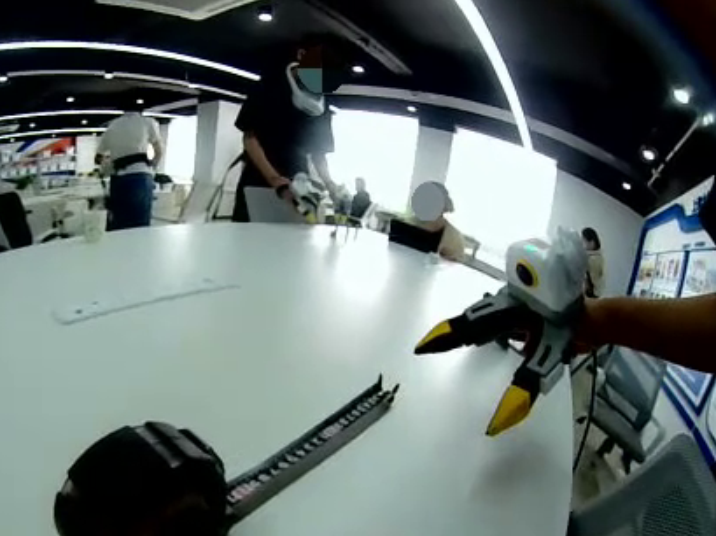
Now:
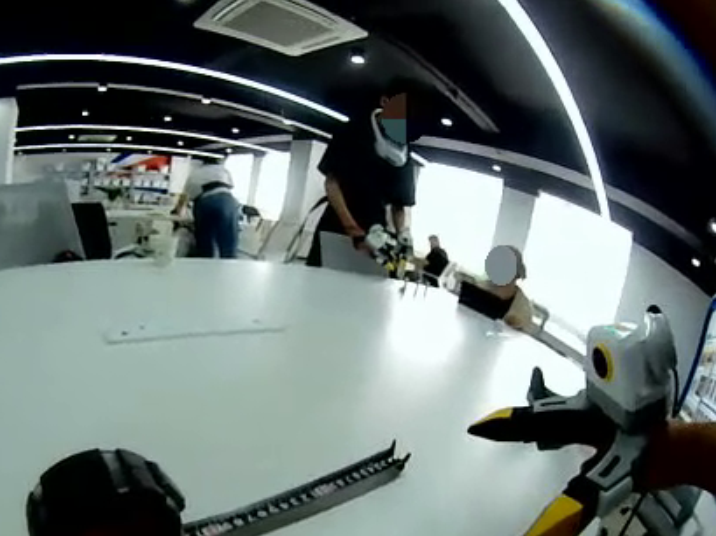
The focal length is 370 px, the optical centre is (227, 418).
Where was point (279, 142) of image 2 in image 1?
[184, 107]
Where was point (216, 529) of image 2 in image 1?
[245, 490]
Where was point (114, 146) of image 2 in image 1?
[18, 135]
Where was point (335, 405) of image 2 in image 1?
[308, 349]
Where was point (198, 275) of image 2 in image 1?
[134, 244]
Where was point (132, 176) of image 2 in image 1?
[38, 162]
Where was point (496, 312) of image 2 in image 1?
[428, 246]
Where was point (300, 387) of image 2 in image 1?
[270, 337]
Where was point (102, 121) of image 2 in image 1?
[3, 112]
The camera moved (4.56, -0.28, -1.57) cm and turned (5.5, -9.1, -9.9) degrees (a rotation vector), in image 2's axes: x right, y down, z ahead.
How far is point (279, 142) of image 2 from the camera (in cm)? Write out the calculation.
In image 1: (184, 107)
Lens distortion: too large to triangulate
Estimated depth ≈ 516.9 cm
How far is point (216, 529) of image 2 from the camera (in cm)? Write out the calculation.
In image 1: (245, 490)
Lens distortion: small
Corrected for the turn = (245, 490) rotated by (-5.5, 9.1, 9.9) degrees = (289, 537)
Parallax in x = 289 − 216 = 73 px
Pixels from centre = 289 − 227 = 62 px
Depth = (focal length × move right − pixels from centre × move ahead) ÷ parallax = (370 × 4.56 − 62 × (-1.57)) ÷ 73 = (1687.2 − (-97.34)) ÷ 73 = 1784.54 ÷ 73 = 24.4 cm
